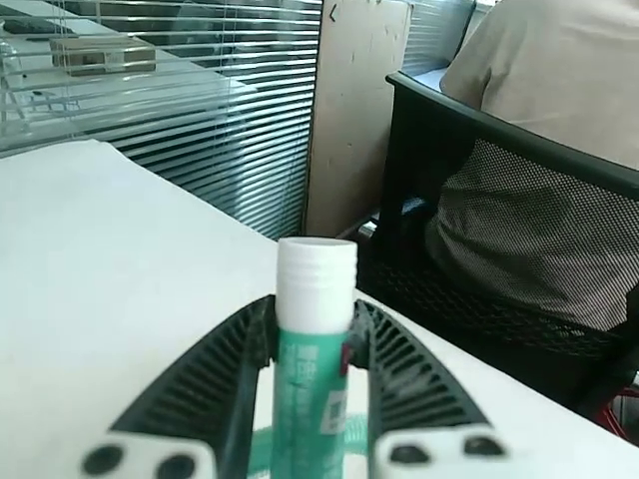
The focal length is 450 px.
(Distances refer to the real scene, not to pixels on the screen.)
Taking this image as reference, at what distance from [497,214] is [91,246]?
567 millimetres

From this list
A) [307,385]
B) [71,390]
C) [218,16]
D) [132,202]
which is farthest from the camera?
[218,16]

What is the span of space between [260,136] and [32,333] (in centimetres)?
69.5

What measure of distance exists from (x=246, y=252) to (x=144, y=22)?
0.433 meters

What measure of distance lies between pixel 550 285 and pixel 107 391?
61.3 cm

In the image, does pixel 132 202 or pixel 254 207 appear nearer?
pixel 132 202

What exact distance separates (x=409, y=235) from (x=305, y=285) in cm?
74.5

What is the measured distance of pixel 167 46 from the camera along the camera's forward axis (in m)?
0.759

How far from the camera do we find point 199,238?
553mm

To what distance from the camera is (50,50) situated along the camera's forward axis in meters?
0.627

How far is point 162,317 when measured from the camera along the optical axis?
442 millimetres

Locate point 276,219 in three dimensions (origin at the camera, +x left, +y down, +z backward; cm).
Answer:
(9.8, -3.6, -117.6)

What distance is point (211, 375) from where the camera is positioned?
0.098 metres

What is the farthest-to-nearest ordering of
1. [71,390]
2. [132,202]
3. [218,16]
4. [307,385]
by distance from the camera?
[218,16]
[132,202]
[71,390]
[307,385]

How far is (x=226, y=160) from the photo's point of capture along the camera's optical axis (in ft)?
3.157

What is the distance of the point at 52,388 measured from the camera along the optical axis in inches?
14.32

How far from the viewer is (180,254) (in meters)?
0.521

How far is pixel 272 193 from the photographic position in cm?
112.0

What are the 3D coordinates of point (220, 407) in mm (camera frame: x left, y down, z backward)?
(18, 34, -89)

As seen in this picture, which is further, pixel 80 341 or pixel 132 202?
pixel 132 202

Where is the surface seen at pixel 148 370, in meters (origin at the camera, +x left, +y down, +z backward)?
(0.142, 0.118, -0.390)

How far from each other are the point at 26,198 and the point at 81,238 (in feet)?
0.363

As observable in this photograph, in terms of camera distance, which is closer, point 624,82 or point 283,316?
point 283,316
